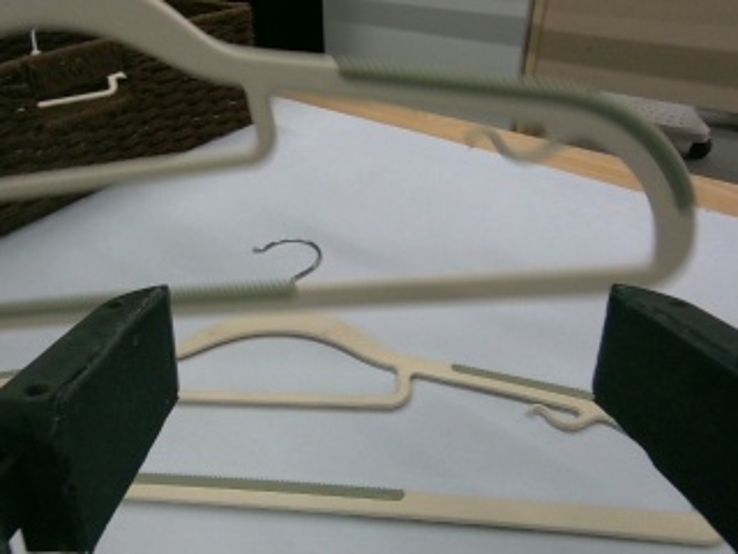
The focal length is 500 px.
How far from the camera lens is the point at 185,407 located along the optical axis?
0.849 feet

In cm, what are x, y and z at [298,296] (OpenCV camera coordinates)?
(-4.6, 1.3, 32.2)

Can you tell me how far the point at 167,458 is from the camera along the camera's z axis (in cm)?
23.6

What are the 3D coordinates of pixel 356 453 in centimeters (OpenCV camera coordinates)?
(-0.6, 8.3, 23.7)

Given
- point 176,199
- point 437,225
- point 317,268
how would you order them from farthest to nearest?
point 176,199, point 437,225, point 317,268

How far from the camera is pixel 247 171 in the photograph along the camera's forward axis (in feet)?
1.528

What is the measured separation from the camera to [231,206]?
1.369ft

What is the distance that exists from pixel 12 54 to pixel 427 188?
1.668 feet

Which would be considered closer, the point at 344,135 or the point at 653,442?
the point at 653,442

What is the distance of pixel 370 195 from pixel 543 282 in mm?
169

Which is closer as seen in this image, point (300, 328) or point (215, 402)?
point (215, 402)

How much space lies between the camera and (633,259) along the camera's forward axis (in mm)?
342

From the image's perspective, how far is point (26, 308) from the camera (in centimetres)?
32.2

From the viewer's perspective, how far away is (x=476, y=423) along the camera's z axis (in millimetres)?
248

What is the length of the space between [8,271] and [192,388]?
20.3 cm

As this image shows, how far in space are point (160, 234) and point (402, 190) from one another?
7.93 inches

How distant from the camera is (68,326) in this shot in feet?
1.011

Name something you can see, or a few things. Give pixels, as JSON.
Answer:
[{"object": "flat hanger", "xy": [314, 335]}]
